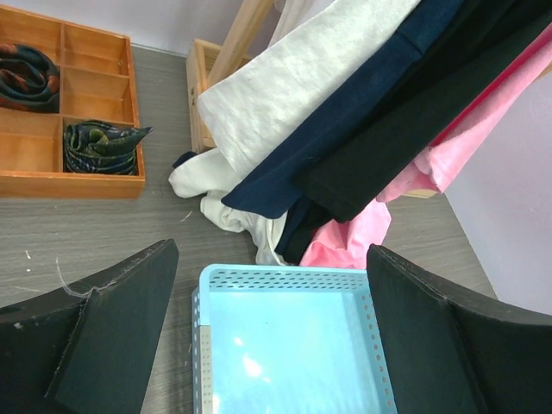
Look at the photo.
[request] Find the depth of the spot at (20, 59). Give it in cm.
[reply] 39.8 centimeters.
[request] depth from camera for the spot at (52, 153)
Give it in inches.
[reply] Roughly 16.5 inches.
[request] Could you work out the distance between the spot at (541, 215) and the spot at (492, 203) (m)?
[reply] Close to 0.104 meters.
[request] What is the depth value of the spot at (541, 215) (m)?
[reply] I'd estimate 0.735 meters.
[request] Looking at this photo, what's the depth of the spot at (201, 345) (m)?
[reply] Looks like 0.324 meters.
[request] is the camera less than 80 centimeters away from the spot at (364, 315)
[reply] yes
